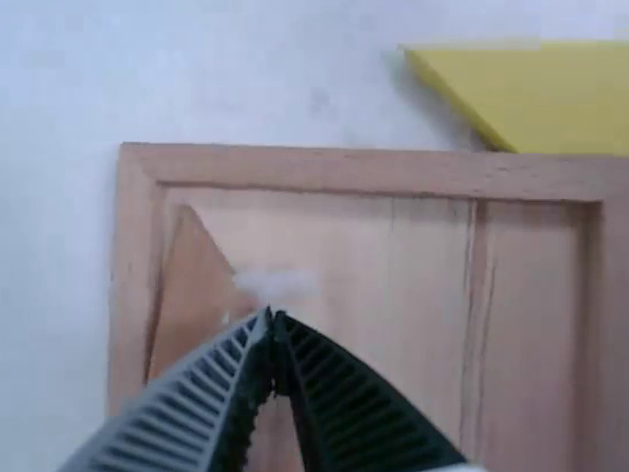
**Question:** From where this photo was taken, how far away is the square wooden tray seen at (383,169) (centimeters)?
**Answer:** That's 13.8 centimeters.

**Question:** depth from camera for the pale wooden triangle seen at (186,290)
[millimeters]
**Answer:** I'd say 146 millimeters.

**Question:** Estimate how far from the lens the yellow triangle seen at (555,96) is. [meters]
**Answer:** The camera is 0.135 meters from the yellow triangle seen at (555,96).

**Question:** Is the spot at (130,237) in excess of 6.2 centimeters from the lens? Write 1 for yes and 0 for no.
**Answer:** 1

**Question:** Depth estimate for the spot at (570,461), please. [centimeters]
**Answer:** Roughly 13.0 centimeters from the viewpoint.

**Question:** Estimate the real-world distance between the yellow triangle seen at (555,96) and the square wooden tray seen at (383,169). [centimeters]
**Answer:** The distance is about 4.7 centimeters.

